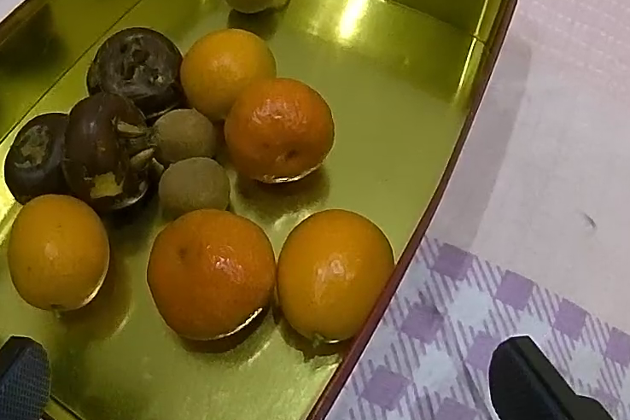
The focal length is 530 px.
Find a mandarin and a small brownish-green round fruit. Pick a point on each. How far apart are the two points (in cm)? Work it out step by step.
Mandarin: pixel (209, 274), depth: about 14.6 cm
Small brownish-green round fruit: pixel (189, 185), depth: about 17.8 cm
Difference in the image plane: about 2.7 cm
Depth difference = 17.8 - 14.6 = 3.2 cm
Straight-line distance = sqrt(difference in the image plane^2 + depth difference^2) = sqrt(2.7^2 + 3.2^2) = 4.2 cm
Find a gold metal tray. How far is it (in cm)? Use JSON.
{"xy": [393, 24], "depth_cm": 24.1}
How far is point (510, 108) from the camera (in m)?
0.215
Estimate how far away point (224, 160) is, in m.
0.203
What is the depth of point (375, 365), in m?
0.163
